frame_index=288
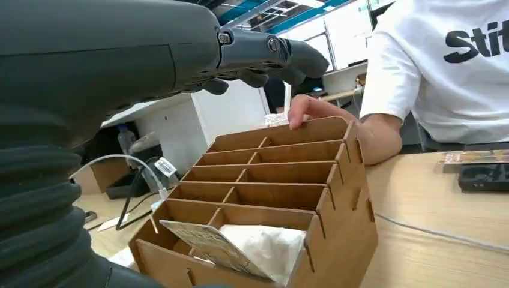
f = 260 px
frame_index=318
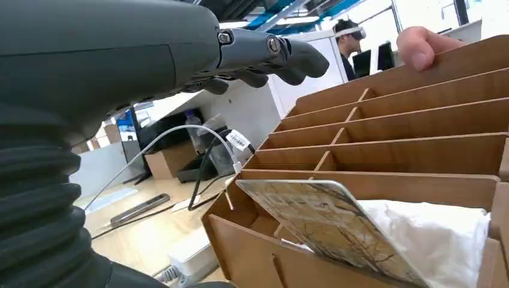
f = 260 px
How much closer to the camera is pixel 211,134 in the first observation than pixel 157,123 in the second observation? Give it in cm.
49.5 centimeters
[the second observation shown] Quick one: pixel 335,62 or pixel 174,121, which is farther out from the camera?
Pixel 174,121
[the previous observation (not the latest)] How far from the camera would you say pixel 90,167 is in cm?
Approx. 98.9 centimeters
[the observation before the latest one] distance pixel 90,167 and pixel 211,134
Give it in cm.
Approx. 69.6 centimeters
